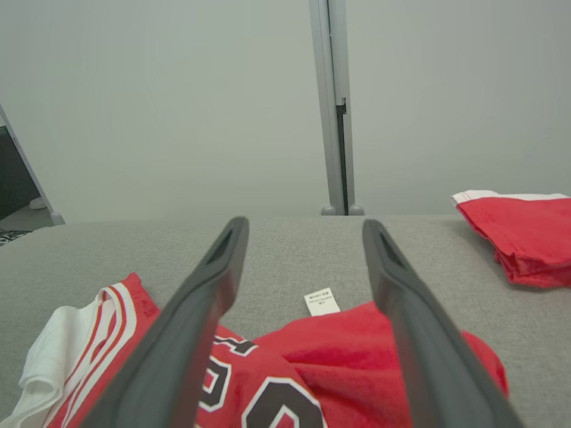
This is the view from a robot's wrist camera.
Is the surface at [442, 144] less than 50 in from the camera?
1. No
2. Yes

2

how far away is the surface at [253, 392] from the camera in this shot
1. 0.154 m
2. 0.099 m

1

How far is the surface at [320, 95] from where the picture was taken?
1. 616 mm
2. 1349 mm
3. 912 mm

1

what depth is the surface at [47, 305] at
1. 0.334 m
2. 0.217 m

1

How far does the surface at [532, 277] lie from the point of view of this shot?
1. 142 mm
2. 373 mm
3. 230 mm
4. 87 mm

3

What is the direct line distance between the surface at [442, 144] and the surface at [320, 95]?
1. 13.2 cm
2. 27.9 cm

2

